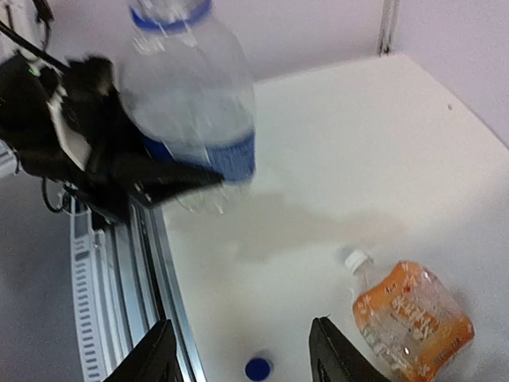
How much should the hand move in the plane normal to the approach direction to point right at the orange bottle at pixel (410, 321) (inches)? Move the gripper 8 in right and 7 in down.
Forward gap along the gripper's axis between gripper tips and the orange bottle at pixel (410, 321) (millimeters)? 121 mm forward.
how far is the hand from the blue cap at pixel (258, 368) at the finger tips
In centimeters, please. About 28 cm straight-line.
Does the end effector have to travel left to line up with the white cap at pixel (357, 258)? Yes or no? no
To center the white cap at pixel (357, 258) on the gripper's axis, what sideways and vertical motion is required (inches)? The alignment correction needed for the white cap at pixel (357, 258) in the gripper's frame is 6 in right and 6 in down.
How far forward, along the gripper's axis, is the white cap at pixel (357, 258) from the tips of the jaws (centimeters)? Still 22 cm.
